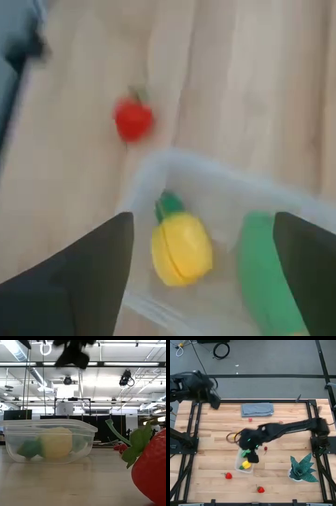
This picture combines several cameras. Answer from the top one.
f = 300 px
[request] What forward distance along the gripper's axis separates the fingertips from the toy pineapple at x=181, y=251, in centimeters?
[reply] 10.1 cm along the approach axis.
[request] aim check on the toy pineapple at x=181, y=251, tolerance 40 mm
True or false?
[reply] False.
